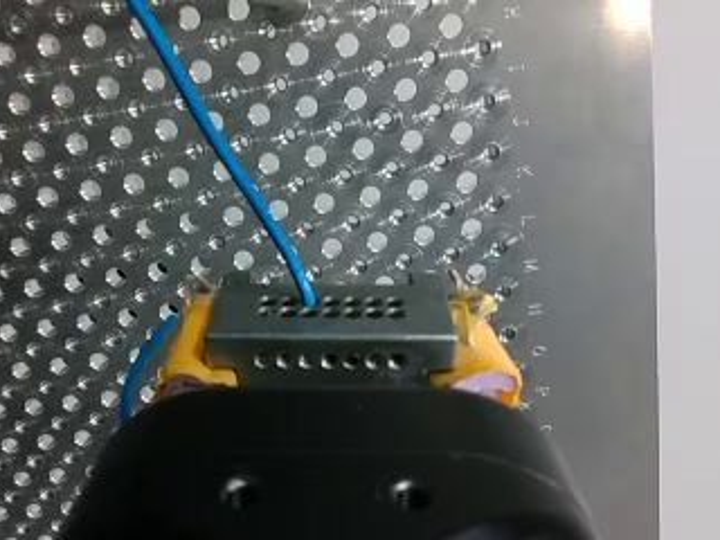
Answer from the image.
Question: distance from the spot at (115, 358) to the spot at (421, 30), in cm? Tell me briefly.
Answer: About 22.0 cm.

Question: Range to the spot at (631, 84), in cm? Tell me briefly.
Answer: Roughly 29.3 cm from the viewpoint.

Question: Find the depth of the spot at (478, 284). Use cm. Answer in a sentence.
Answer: Its depth is about 32.4 cm.

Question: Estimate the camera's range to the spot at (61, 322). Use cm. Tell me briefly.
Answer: 34.4 cm from the camera.

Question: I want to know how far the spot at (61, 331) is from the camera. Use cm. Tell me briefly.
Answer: Around 34.5 cm.

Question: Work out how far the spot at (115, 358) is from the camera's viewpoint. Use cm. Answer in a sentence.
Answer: I'd estimate 34.7 cm.

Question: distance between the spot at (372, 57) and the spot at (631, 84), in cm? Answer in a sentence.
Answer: I'd say 10.9 cm.

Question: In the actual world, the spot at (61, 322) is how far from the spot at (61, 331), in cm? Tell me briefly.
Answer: Approximately 0.5 cm.

